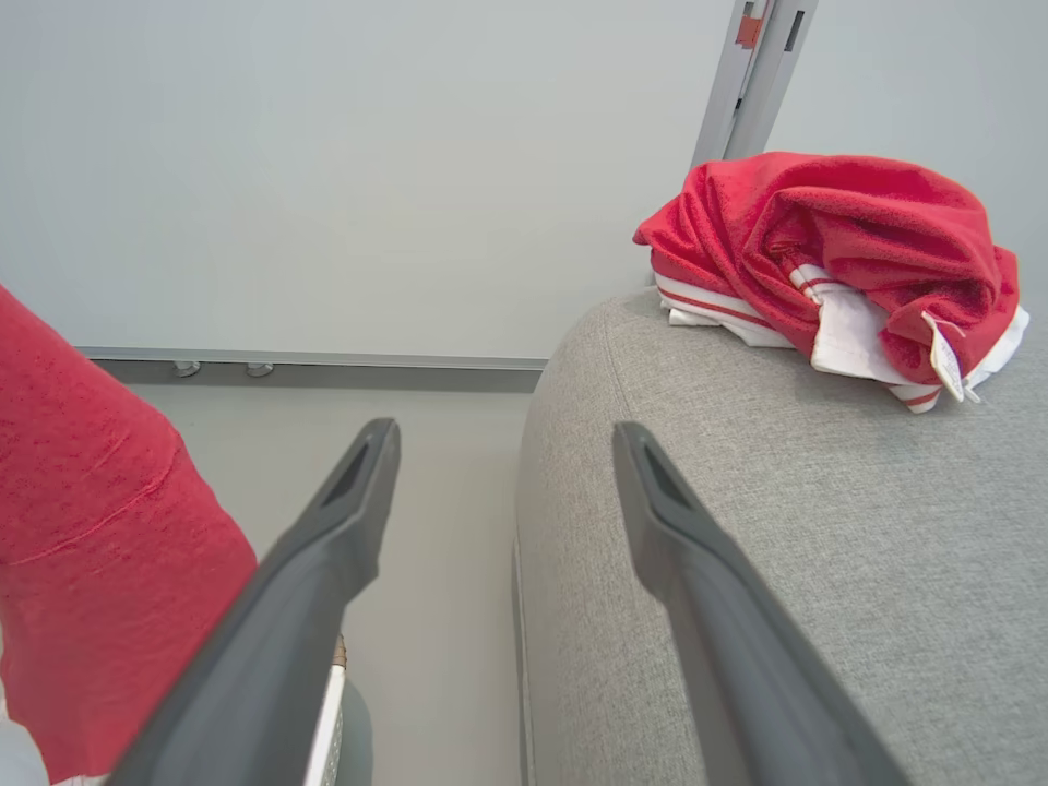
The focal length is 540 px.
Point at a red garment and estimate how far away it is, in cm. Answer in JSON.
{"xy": [872, 219], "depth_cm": 23.9}
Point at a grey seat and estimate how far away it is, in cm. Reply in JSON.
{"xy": [960, 533], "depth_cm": 21.3}
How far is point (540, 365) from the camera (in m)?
0.78
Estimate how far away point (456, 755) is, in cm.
45.1
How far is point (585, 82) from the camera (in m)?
0.54
